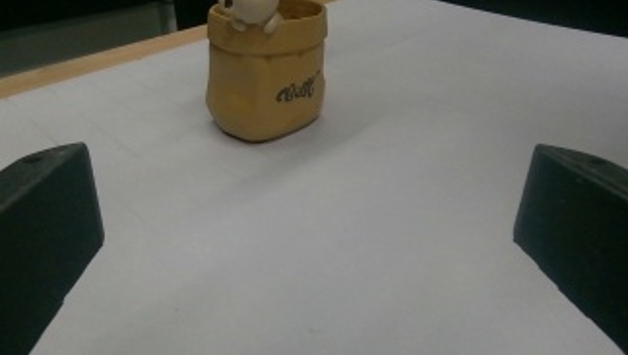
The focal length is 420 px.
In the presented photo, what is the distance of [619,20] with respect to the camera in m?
0.57

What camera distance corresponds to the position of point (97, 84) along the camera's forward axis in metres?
0.35

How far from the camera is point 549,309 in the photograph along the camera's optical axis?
0.610ft

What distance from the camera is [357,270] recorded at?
0.648 ft

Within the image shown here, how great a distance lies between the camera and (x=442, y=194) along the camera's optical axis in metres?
0.25

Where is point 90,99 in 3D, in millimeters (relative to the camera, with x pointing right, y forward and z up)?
(-181, 329, 63)

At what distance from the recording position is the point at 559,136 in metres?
0.31

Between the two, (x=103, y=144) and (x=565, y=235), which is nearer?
(x=565, y=235)

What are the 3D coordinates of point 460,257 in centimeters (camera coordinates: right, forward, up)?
(7.1, 20.8, -3.9)

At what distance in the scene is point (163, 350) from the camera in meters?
0.16

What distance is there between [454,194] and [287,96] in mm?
118

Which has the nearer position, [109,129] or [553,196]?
[553,196]

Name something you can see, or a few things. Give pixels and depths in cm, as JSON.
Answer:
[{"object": "cup", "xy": [264, 72], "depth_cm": 25.5}]

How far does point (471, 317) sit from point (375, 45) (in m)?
0.33

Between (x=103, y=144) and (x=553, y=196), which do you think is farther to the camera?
(x=103, y=144)

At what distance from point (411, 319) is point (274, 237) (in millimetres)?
76

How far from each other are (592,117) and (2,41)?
170.6 cm

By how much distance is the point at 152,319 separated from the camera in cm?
16.9
